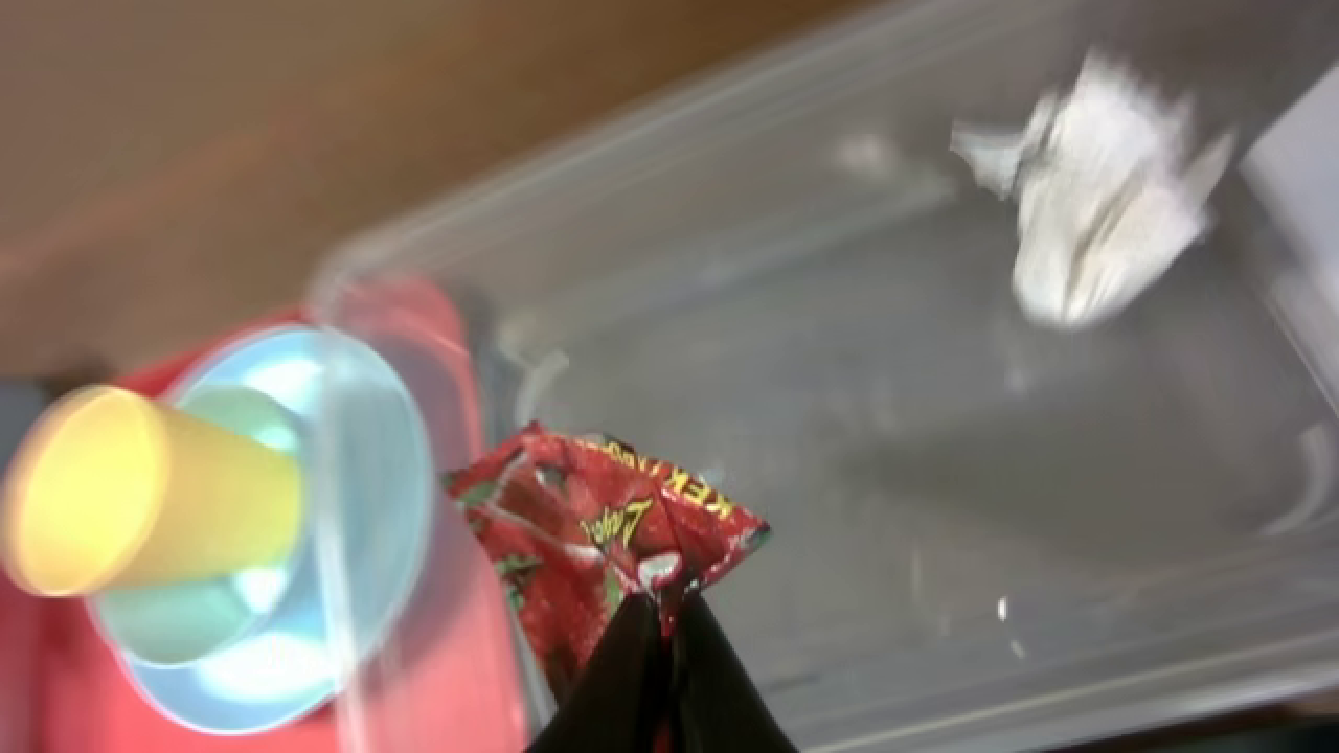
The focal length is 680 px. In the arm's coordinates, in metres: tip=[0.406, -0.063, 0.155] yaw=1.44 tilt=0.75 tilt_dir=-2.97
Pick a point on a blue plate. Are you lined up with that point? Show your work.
Blue plate: at (235, 693)
Where the gripper would land, going straight down: (786, 593)
Gap right in the image ~ -0.245 m
Gap up in the image ~ -0.046 m
Image right, in the arm's axes = (cos(yaw), sin(yaw)) = (cos(1.44), sin(1.44)) = (0.130, 0.991)
Image up, in the arm's axes = (-sin(yaw), cos(yaw)) = (-0.991, 0.130)
Move = gap right * image right + gap up * image up = -0.245 * (0.130, 0.991) + (-0.046) * (-0.991, 0.130) = (0.014, -0.249) m
New position = tip + move = (0.406, -0.063) + (0.014, -0.249) = (0.420, -0.312) m
Distance to move = sqrt(0.014**2 + (-0.249)**2) = 0.249 m
Lined up (within 0.02 m)? 0.249 >= 0.02, so no
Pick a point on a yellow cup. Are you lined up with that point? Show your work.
Yellow cup: at (151, 500)
Where the gripper would land, going straight down: (786, 593)
Gap right in the image ~ -0.213 m
Gap up in the image ~ 0.030 m
Image right, in the arm's axes = (cos(yaw), sin(yaw)) = (cos(1.44), sin(1.44)) = (0.130, 0.991)
Image up, in the arm's axes = (-sin(yaw), cos(yaw)) = (-0.991, 0.130)
Move = gap right * image right + gap up * image up = -0.213 * (0.130, 0.991) + 0.030 * (-0.991, 0.130) = (-0.057, -0.207) m
New position = tip + move = (0.406, -0.063) + (-0.057, -0.207) = (0.349, -0.270) m
Distance to move = sqrt((-0.057)**2 + (-0.207)**2) = 0.215 m
Lined up (within 0.02 m)? 0.215 >= 0.02, so no
